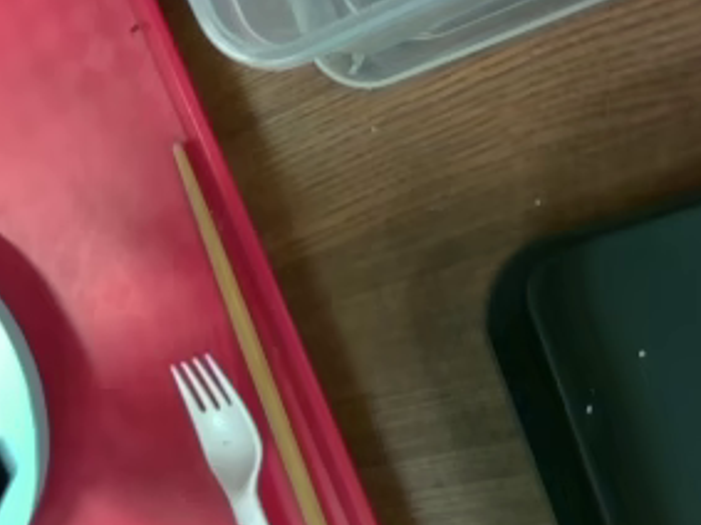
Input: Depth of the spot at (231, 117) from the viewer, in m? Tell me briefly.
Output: The camera is 0.299 metres from the spot at (231, 117).
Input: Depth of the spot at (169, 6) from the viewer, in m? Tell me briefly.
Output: The camera is 0.297 metres from the spot at (169, 6).
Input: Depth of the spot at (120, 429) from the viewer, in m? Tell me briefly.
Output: The camera is 0.328 metres from the spot at (120, 429).
